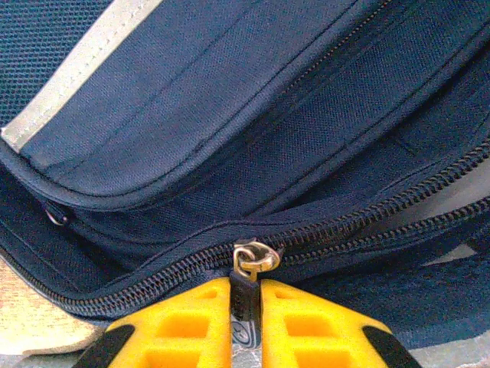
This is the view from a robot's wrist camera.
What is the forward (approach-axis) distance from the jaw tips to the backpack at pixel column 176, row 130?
1.4 in
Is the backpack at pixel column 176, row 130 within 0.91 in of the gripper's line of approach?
no
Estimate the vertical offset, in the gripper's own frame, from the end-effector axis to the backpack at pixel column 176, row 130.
up: 1.6 in
